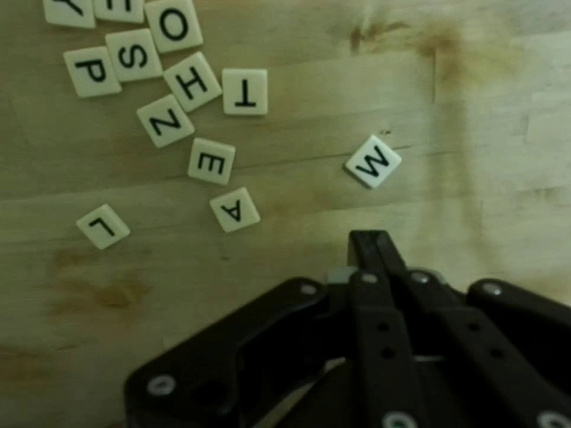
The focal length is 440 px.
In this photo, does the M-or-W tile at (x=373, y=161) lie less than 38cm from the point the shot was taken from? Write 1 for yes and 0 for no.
1
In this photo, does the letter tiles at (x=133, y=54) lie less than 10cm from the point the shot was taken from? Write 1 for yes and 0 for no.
0
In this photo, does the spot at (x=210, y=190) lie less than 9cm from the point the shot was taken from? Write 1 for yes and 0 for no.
0
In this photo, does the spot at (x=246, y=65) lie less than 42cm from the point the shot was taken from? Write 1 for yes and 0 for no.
1
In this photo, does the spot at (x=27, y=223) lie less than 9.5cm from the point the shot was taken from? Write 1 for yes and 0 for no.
0
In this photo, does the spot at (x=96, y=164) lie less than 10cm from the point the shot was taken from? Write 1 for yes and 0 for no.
0
